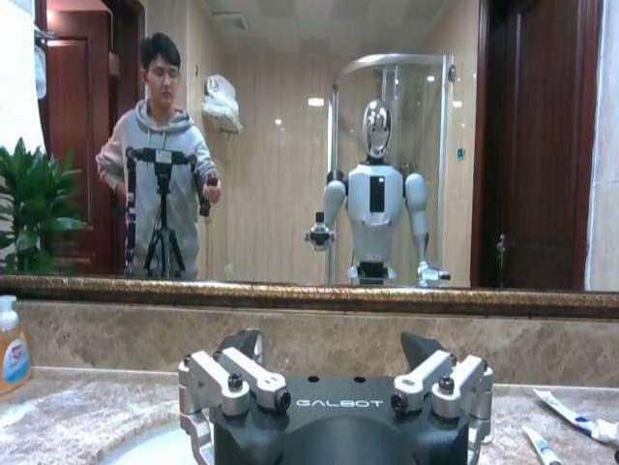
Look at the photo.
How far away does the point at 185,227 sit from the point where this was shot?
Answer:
Close to 898 mm.
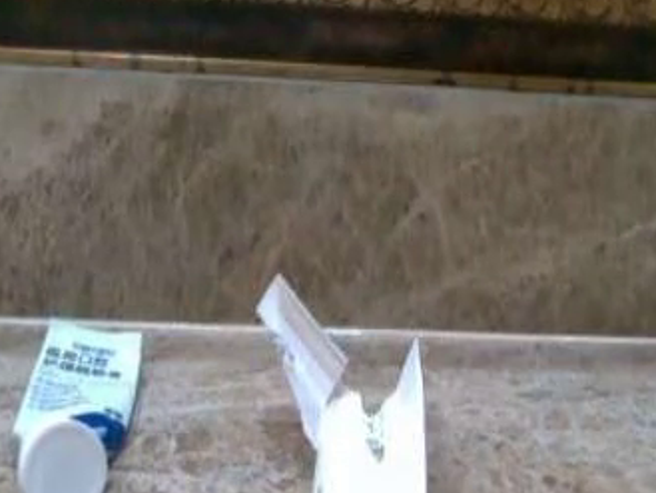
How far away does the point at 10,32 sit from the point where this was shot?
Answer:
Close to 420 mm.
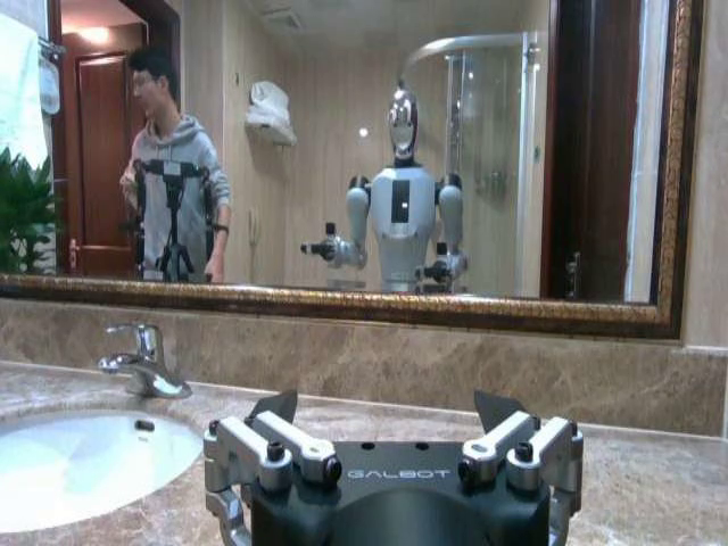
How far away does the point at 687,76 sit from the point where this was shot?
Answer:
Close to 648 mm.
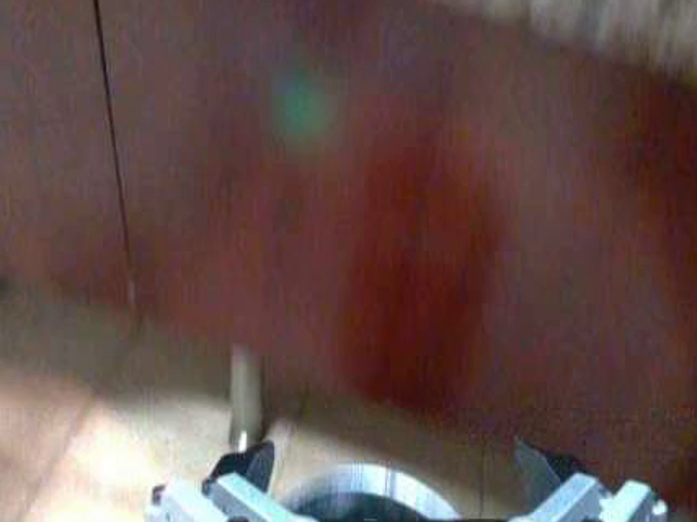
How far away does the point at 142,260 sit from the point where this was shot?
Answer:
Close to 620 mm.
